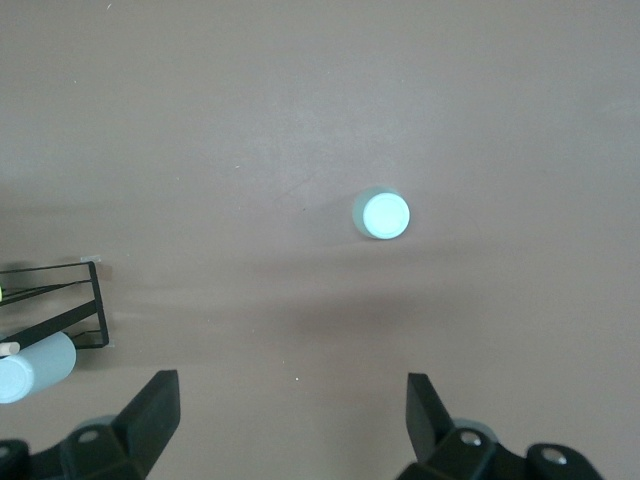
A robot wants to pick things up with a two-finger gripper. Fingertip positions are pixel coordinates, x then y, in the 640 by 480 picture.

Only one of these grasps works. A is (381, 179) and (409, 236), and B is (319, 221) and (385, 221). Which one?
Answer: A

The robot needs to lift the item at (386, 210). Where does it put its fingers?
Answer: [[368, 242], [397, 187]]

